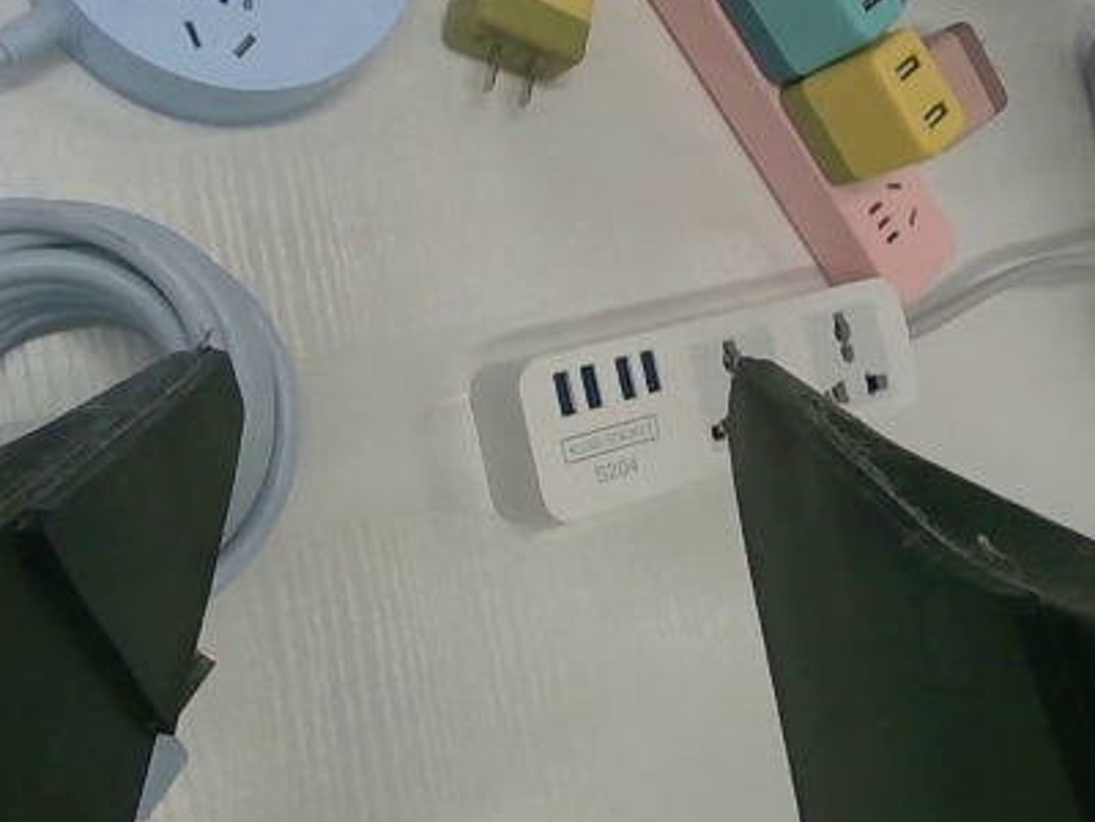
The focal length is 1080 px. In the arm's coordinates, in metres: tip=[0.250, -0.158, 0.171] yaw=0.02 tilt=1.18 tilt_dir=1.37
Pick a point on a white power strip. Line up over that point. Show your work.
White power strip: at (592, 423)
Where the gripper would land: (220, 433)
Error right in the picture ≈ 0.100 m
Error up in the picture ≈ 0.005 m
Picture right, in the arm's axes = (cos(yaw), sin(yaw)) = (cos(0.02), sin(0.02)) = (1.000, 0.020)
Picture up, in the arm's axes = (-sin(yaw), cos(yaw)) = (-0.020, 1.000)
Move = error right × picture right + error up × picture up = 0.100 × (1.000, 0.020) + 0.005 × (-0.020, 1.000) = (0.100, 0.007) m
Goal = tip + move = (0.250, -0.158) + (0.100, 0.007) = (0.350, -0.151) m
Length of the move = √(0.100² + 0.007²) = 0.100 m
Already lined up (within 0.02 m)? 0.100 ≥ 0.02, so no
